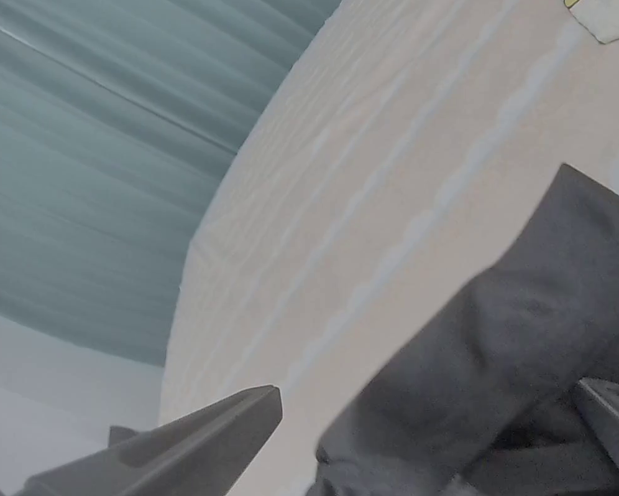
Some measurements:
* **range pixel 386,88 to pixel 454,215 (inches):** 7.3
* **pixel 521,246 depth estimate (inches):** 4.2
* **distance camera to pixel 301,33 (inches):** 45.5
